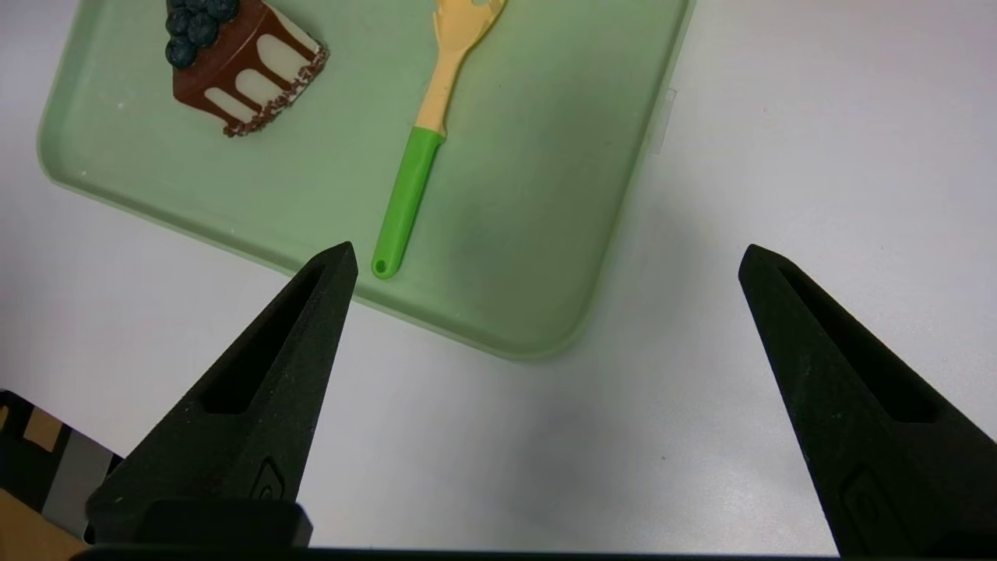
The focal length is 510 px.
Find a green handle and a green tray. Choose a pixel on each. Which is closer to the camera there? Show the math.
Green handle: pixel (424, 139), depth ≈ 24.8 cm
Green tray: pixel (275, 193), depth ≈ 28.6 cm
Compare the depths: 24.8 < 28.6
Answer: green handle
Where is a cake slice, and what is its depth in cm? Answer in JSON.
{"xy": [244, 57], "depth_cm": 25.1}
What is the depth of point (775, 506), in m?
0.204
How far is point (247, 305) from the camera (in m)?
0.286
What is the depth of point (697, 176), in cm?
22.4
